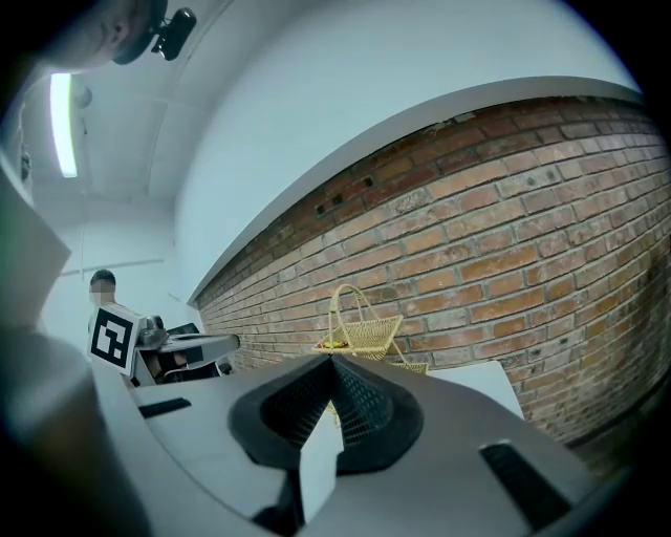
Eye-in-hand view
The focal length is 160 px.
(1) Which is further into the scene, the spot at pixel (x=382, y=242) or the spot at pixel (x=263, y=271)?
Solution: spot at pixel (x=263, y=271)
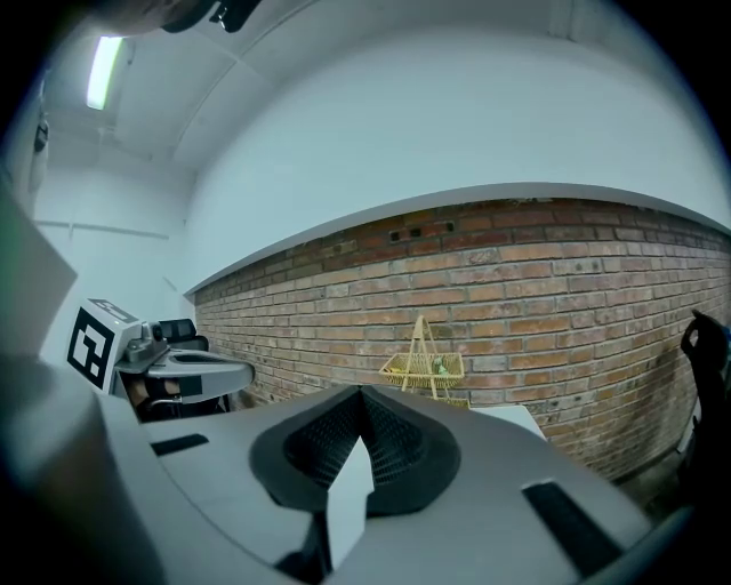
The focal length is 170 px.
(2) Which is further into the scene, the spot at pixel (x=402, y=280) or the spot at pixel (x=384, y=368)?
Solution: spot at pixel (x=402, y=280)
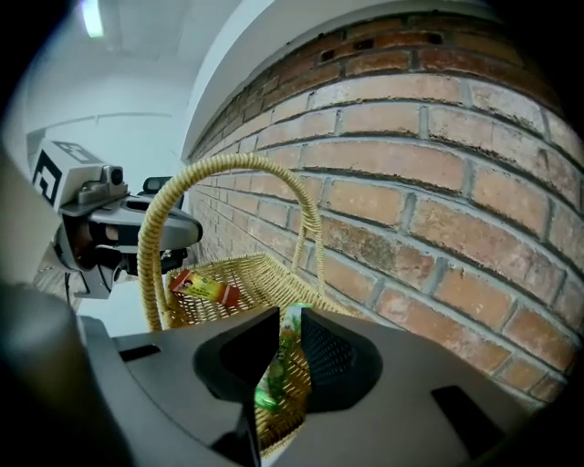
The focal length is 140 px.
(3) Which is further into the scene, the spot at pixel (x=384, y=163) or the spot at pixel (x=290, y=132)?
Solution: spot at pixel (x=290, y=132)
